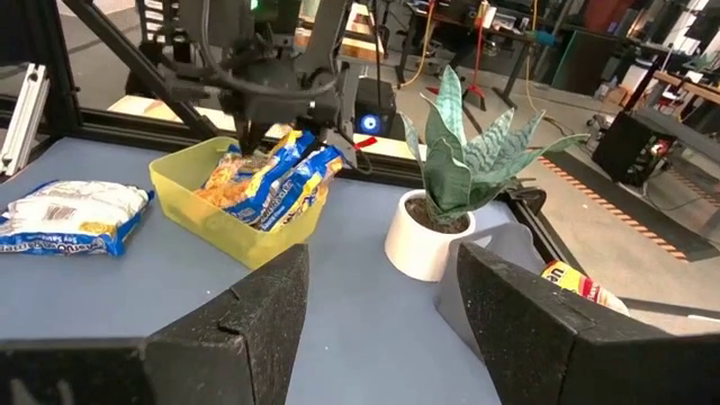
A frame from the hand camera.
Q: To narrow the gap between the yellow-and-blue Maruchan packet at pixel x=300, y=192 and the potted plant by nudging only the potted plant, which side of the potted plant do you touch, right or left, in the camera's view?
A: right
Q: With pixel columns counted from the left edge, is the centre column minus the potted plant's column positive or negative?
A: negative
